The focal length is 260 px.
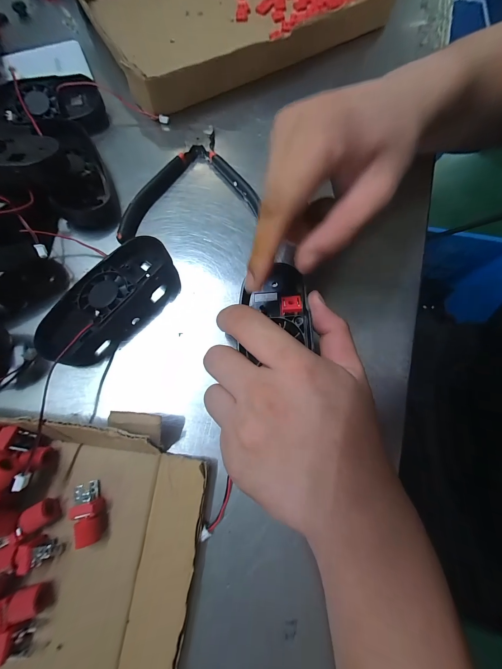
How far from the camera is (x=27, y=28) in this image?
0.33 metres

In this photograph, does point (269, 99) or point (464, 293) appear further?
point (464, 293)

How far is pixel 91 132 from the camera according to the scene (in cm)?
26.3

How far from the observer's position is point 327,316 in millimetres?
166

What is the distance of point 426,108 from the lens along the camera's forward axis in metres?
0.15

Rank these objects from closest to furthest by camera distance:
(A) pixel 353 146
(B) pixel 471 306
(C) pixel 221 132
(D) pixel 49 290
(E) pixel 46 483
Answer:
(A) pixel 353 146, (E) pixel 46 483, (D) pixel 49 290, (C) pixel 221 132, (B) pixel 471 306

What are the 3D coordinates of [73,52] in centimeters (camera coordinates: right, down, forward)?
(-19.7, -31.3, 29.0)

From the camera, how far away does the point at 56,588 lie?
0.512 feet

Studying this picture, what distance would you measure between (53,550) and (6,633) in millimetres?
37

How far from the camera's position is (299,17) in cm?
31.0

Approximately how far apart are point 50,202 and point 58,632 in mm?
296

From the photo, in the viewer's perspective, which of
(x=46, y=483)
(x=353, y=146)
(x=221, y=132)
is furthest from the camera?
(x=221, y=132)

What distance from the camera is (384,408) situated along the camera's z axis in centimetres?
26.4

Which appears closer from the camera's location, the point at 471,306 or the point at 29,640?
the point at 29,640

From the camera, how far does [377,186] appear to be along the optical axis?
144 millimetres

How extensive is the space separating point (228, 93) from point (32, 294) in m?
0.28

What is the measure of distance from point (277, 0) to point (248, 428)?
0.49 metres

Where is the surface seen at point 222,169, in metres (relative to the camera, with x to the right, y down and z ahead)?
(-0.027, -0.154, 0.244)

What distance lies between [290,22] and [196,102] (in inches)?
6.54

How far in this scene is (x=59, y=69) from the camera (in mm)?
281

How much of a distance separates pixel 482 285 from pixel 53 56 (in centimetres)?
121.1

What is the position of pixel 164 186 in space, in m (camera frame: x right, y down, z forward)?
(-0.081, -0.138, 0.244)

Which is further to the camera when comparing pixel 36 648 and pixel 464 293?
pixel 464 293
